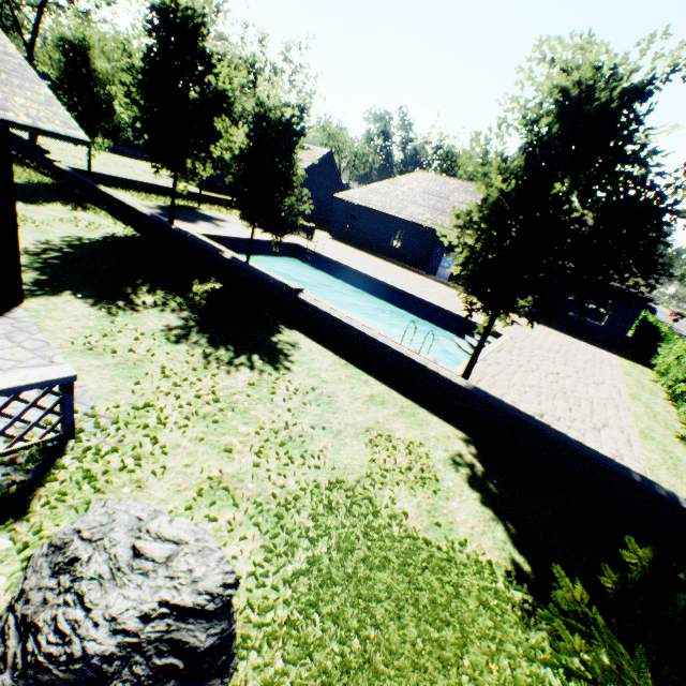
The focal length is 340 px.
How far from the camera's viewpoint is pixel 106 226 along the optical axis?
1404 centimetres

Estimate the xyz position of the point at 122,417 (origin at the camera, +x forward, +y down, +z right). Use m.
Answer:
(5.15, 1.12, -3.31)

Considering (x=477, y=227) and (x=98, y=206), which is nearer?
(x=477, y=227)

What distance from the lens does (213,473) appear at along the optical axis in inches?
186

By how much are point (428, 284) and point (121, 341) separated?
20.1m

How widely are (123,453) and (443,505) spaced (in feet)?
15.4

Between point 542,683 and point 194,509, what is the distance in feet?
13.7

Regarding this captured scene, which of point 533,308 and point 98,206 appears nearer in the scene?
point 533,308

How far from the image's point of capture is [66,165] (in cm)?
2038

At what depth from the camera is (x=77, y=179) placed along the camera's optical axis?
18.3 metres

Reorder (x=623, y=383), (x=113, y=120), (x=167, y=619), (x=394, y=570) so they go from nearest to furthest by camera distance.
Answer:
(x=167, y=619), (x=394, y=570), (x=623, y=383), (x=113, y=120)

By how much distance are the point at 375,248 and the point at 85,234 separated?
22767 mm

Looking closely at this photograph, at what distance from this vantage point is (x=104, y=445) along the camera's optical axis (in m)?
4.62

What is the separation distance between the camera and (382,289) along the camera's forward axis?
20141 mm

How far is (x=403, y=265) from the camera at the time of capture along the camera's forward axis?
28.9 m

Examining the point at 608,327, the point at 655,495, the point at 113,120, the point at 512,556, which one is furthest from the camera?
the point at 608,327

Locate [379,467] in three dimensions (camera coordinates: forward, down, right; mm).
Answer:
(5723, 2083, 617)

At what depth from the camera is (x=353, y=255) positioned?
25781 mm

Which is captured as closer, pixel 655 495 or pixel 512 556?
pixel 512 556

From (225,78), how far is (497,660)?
1851 cm

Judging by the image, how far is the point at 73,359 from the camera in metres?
6.02

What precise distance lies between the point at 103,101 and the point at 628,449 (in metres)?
28.6

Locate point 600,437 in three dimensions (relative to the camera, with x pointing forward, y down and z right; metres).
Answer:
(9.29, 2.57, 6.98)
